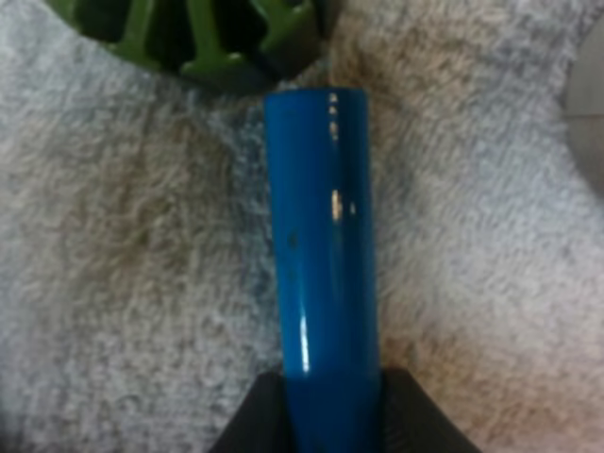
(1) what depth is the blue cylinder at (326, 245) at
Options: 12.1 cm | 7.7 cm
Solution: 7.7 cm
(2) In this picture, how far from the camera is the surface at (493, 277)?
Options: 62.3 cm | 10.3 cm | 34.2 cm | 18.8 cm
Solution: 10.3 cm
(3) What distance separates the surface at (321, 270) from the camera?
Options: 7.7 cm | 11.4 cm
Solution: 7.7 cm
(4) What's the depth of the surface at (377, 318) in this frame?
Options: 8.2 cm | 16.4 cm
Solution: 8.2 cm
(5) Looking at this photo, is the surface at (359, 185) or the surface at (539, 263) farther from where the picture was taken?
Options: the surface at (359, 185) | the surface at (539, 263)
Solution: the surface at (539, 263)
